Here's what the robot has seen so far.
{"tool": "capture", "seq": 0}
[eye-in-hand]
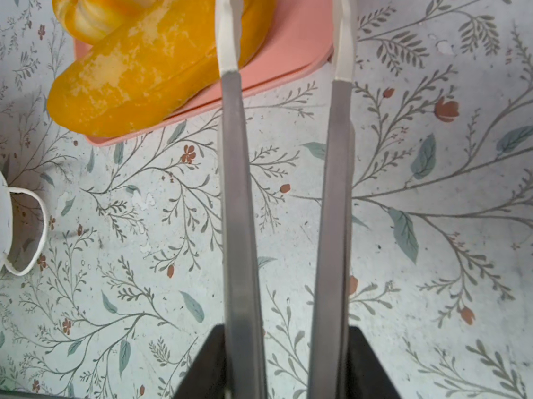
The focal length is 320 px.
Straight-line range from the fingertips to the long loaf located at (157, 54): eighteen centimetres.
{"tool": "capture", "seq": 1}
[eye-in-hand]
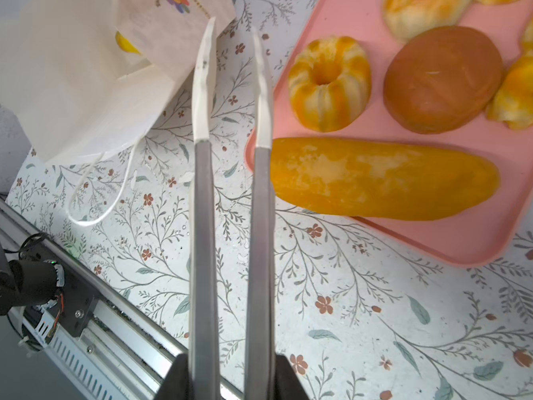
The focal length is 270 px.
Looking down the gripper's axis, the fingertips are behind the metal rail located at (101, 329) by twenty-two centimetres.
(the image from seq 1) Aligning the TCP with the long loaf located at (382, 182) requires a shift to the right.
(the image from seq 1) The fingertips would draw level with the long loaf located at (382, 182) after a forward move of sixteen centimetres.
